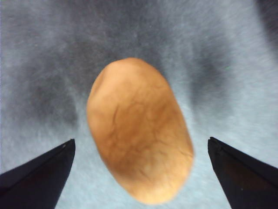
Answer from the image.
| gripper line-up move for the potato at (x=140, y=131) | Left: 0.0 in and up: 0.8 in |
